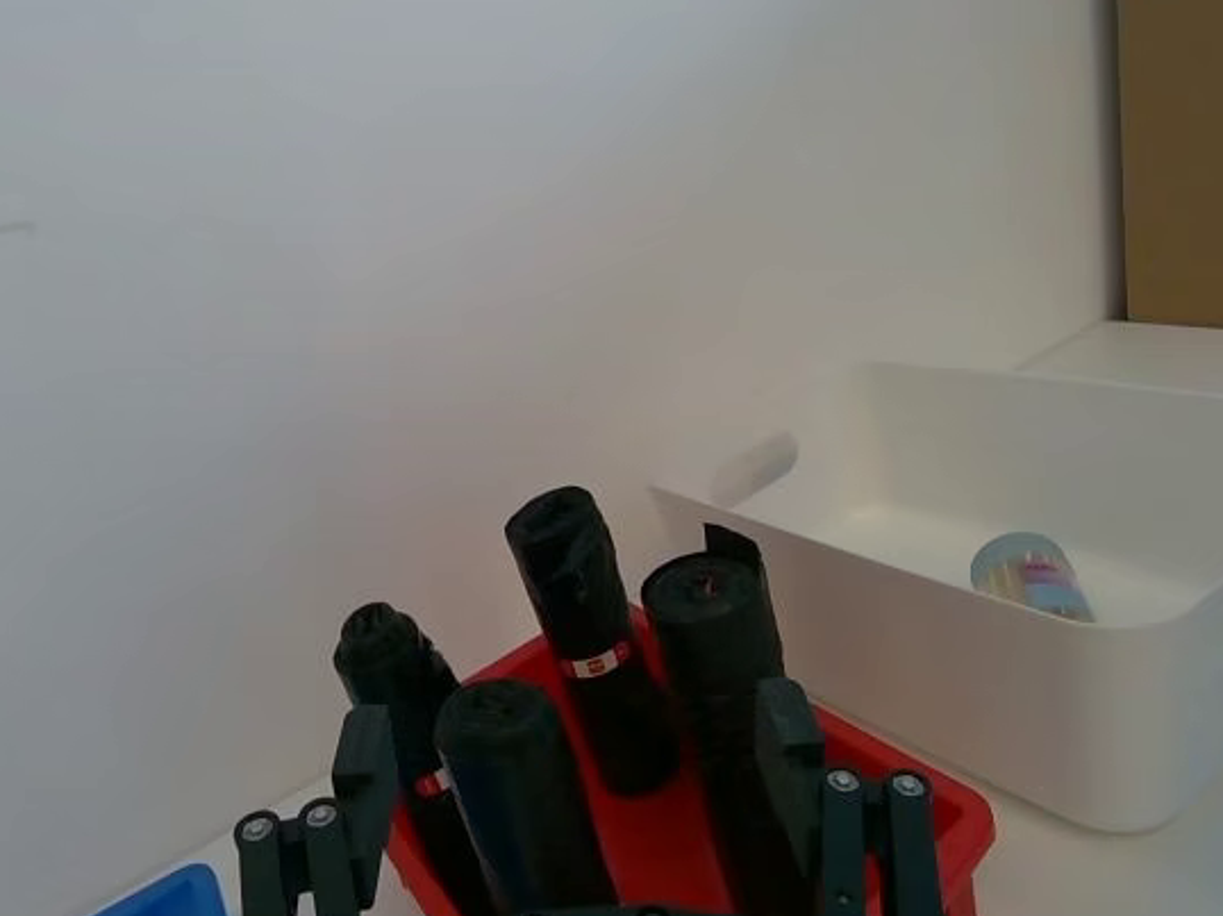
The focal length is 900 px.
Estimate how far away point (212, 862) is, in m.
0.505
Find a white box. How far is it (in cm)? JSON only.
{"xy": [889, 469], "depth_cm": 61.9}
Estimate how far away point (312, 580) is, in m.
0.520
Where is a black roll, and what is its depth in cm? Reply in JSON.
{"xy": [562, 544], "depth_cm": 39.2}
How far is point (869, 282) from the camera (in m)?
0.689
